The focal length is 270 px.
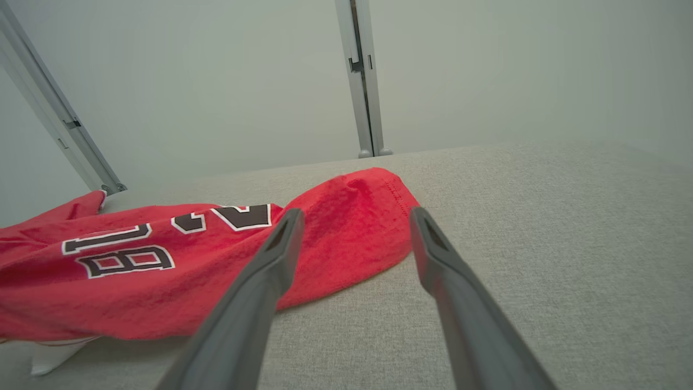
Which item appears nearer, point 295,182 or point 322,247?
point 322,247

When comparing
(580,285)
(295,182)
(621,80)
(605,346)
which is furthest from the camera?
(621,80)

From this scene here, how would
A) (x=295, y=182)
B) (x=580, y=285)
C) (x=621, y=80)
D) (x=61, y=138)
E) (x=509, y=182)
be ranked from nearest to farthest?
(x=580, y=285) < (x=509, y=182) < (x=295, y=182) < (x=621, y=80) < (x=61, y=138)

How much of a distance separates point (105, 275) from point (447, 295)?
25.7 cm

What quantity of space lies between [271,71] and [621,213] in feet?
2.578

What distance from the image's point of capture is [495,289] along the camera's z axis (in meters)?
0.211

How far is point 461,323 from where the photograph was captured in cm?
6.4

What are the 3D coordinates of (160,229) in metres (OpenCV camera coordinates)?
(-0.153, 0.030, 0.216)

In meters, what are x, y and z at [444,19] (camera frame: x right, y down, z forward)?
(0.237, -0.420, 0.636)

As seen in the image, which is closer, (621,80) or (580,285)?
(580,285)

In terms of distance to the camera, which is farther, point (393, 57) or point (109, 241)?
point (393, 57)

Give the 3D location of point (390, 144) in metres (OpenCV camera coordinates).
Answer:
(0.135, -0.148, 0.819)

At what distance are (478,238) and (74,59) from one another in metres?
1.211

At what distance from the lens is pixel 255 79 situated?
76.9cm

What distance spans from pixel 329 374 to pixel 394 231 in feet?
0.413

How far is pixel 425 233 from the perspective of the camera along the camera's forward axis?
9.1cm

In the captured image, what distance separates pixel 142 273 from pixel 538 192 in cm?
40.1

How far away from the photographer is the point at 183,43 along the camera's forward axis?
73.7 centimetres

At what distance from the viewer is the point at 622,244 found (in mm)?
224

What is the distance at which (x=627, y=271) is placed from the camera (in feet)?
0.667

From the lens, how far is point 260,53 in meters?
0.732

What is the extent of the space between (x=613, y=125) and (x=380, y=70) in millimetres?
659

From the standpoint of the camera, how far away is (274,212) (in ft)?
0.841
